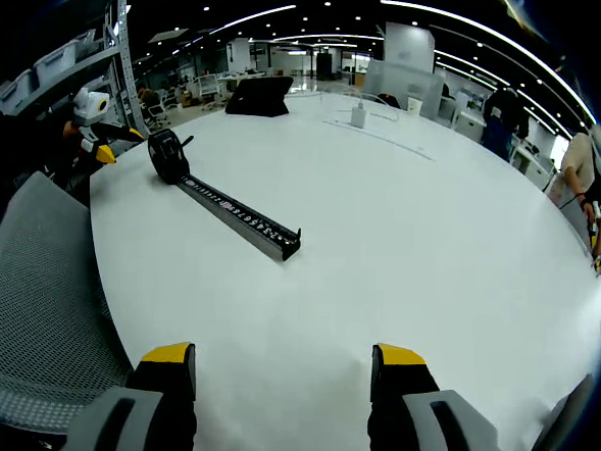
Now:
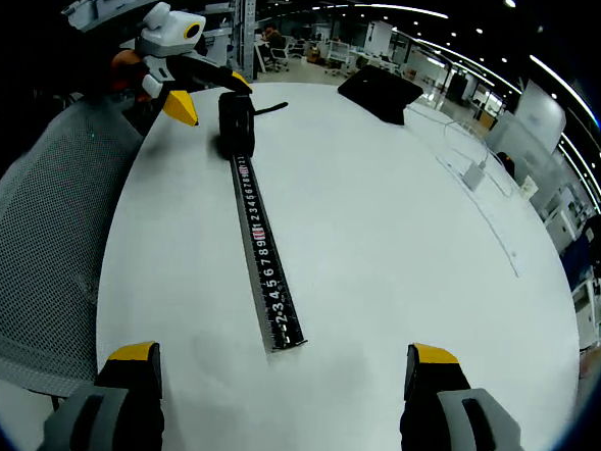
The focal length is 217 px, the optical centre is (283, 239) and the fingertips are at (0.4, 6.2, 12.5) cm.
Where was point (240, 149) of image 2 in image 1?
[180, 173]
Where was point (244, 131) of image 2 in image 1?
[177, 156]
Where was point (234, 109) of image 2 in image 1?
[162, 143]
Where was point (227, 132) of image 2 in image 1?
[161, 166]
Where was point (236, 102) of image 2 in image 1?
[163, 137]
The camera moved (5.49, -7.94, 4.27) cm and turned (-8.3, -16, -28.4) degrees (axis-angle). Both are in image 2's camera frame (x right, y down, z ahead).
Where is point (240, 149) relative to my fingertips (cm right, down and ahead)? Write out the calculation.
In image 1: (180, 173)
Lens distortion: too large to triangulate
Estimated depth ≈ 26.9 cm
Right of the camera ≈ -5.9 cm
Down from the camera ≈ -12.1 cm
From the fingertips = (right, down, depth) - fingertips = (-5.9, -12.1, 26.9) - (0.4, 6.2, 12.5) = (-6.3, -18.3, 14.4) cm
If I closed now, would that point be between the fingertips? no
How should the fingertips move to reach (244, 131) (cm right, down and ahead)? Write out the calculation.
In image 1: (177, 156)
Lens distortion: too large to triangulate
Estimated depth ≈ 25.7 cm
Right of the camera ≈ -5.2 cm
Down from the camera ≈ -14.3 cm
From the fingertips = (right, down, depth) - fingertips = (-5.2, -14.3, 25.7) - (0.4, 6.2, 12.5) = (-5.6, -20.5, 13.2) cm
If I closed now, would that point be between the fingertips? no
